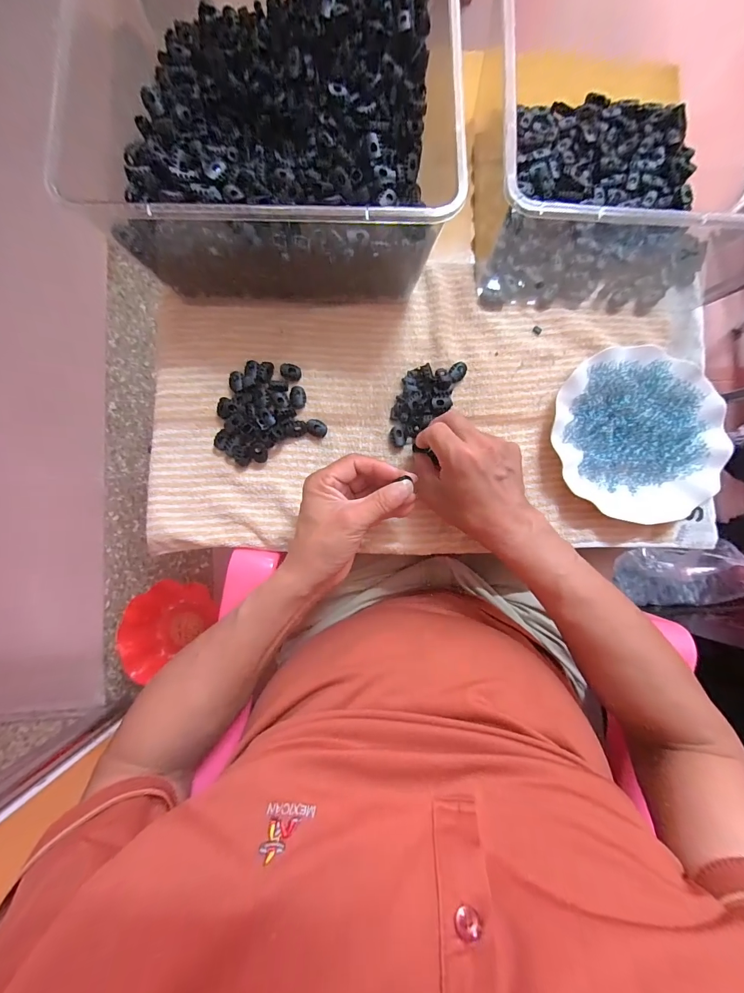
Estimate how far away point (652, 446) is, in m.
0.378
